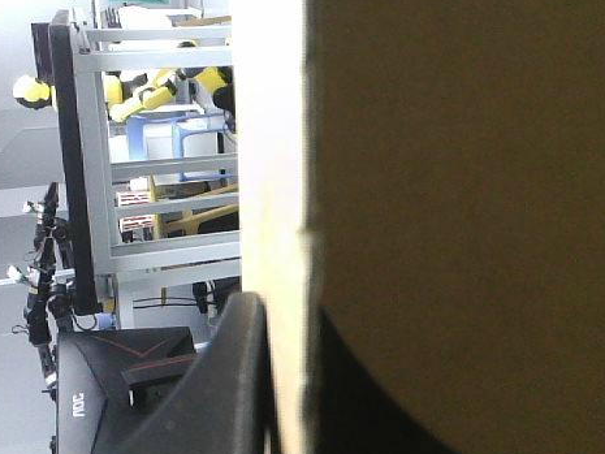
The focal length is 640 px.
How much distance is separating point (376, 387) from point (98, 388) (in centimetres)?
170.2

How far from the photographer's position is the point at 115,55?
1.504 m

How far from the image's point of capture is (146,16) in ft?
11.207

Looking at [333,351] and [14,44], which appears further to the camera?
[14,44]

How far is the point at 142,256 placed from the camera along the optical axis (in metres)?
1.870

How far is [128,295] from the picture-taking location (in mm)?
2019

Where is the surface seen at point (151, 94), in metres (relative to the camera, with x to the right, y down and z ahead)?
(-0.784, -0.690, 3.267)

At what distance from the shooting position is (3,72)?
488.0 centimetres

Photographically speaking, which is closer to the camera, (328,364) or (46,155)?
(328,364)

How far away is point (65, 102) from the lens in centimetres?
155.1

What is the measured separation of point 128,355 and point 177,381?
0.614ft

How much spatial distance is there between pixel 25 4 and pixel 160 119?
1.953 m

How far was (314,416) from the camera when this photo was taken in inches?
3.09

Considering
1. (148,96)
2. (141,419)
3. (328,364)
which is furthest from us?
(148,96)

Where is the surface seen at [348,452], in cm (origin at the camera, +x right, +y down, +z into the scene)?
(0.5, 2.4, 7.1)

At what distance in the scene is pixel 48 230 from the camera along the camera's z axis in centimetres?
230.6

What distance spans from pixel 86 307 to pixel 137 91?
5.893 feet

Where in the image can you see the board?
[483, 150]
